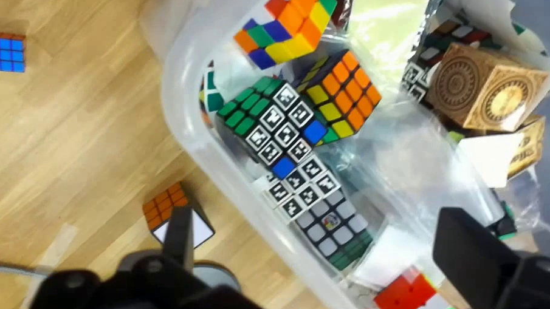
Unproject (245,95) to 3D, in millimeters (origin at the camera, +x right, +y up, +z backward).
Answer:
(-26, 50, -379)

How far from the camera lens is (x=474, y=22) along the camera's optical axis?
425 millimetres

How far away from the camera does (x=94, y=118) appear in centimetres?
45.6

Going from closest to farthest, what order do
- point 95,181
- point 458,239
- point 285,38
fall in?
1. point 458,239
2. point 285,38
3. point 95,181

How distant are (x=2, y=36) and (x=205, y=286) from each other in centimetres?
39.1

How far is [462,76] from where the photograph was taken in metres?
0.406

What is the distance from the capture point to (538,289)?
107 millimetres

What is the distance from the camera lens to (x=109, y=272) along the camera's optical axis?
0.533m

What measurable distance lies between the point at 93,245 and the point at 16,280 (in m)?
0.093

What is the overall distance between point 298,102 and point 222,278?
0.327 meters

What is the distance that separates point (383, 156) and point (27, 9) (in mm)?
360

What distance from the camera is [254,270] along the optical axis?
625 mm

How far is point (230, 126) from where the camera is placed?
1.220 feet

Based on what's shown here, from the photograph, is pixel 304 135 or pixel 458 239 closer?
pixel 458 239

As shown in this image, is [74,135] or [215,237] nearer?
[74,135]

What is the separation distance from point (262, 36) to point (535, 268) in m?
0.264

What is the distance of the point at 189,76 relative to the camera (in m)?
0.206

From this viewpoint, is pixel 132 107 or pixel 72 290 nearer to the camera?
pixel 72 290

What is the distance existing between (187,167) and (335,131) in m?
0.205

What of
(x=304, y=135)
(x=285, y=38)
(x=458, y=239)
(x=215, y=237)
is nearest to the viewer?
(x=458, y=239)

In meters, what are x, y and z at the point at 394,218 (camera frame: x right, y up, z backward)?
(0.114, -0.062, -0.441)

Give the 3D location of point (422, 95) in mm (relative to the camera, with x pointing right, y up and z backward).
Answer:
(140, 56, -446)

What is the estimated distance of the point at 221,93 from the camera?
1.250ft
